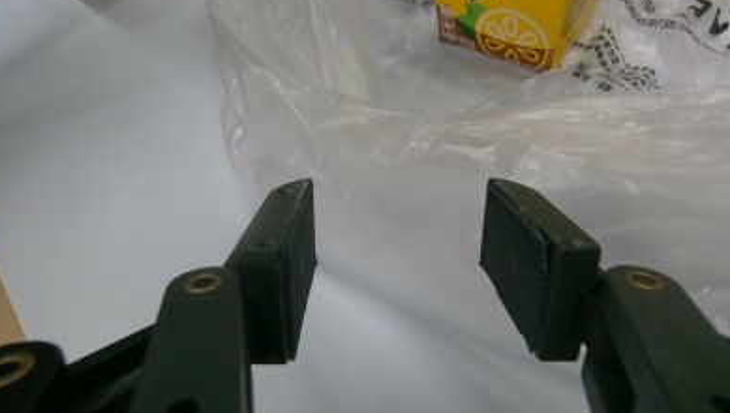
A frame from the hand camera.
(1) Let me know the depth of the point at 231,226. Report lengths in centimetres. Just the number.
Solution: 20.1
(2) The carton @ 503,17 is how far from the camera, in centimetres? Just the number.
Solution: 17.5
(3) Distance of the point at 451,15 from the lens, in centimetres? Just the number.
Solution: 19.5
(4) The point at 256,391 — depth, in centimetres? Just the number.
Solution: 16.3
